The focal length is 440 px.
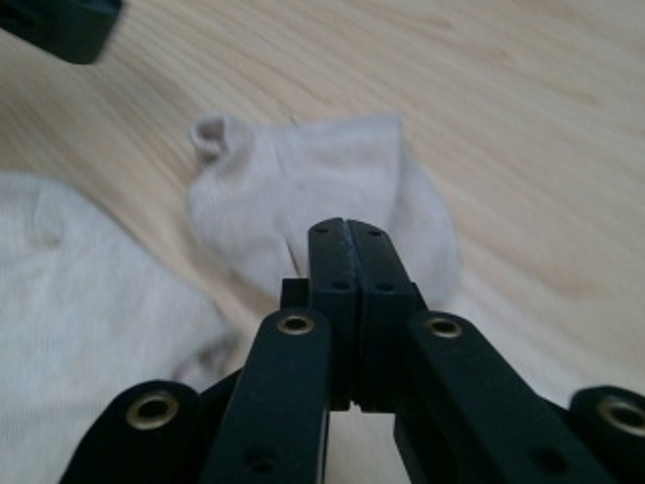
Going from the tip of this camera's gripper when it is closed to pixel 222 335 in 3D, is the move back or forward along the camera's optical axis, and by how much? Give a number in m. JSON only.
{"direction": "forward", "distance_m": 0.029}

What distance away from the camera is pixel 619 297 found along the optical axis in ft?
0.515

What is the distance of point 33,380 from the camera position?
128 mm

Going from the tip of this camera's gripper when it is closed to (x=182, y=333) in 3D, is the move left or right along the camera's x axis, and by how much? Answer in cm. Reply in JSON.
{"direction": "left", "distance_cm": 5.1}

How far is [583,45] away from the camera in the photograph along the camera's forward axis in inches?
9.38

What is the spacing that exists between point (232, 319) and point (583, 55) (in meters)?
0.226

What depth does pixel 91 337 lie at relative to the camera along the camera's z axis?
5.44 inches

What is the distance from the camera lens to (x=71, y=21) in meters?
0.135

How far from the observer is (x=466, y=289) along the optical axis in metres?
0.155

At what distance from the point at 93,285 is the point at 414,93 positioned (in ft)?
0.534

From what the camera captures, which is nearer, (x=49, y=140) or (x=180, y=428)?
(x=180, y=428)

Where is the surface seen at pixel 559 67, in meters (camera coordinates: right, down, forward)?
(0.121, -0.089, 0.227)

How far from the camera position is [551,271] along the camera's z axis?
0.530ft

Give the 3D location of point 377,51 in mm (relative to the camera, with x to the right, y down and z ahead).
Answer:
(29, -99, 228)

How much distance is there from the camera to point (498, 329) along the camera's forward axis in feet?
0.486

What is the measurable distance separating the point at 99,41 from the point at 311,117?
90 millimetres

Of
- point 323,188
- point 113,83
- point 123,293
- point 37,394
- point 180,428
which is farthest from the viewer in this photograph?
point 113,83

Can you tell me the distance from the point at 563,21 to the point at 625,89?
0.196 ft

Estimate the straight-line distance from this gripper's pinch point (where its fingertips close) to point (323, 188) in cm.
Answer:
6.5

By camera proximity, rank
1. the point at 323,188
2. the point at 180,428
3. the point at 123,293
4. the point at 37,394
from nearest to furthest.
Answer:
the point at 180,428, the point at 37,394, the point at 123,293, the point at 323,188

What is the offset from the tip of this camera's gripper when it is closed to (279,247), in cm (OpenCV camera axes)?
(-2.0, -0.5, 3.5)

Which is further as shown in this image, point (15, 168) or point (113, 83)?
point (113, 83)

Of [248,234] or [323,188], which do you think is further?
[323,188]

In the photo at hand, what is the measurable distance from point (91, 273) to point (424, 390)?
13.1cm

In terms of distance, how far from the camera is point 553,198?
180 millimetres

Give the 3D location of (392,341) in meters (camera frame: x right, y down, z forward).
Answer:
(0.012, 0.017, 0.075)
